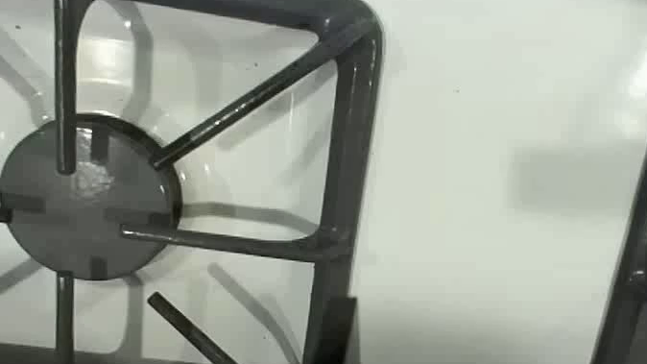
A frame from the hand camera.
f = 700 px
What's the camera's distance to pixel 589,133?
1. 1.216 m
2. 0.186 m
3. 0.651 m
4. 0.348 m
4. 0.348 m

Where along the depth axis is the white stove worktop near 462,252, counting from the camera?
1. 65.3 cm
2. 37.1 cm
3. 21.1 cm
2. 37.1 cm

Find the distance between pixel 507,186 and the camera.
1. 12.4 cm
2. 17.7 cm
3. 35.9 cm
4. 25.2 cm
3. 35.9 cm

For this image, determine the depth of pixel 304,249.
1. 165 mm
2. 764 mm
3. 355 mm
3. 355 mm

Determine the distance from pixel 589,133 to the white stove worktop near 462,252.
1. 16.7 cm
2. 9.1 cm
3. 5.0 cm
2. 9.1 cm

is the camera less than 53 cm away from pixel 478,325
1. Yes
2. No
1. Yes

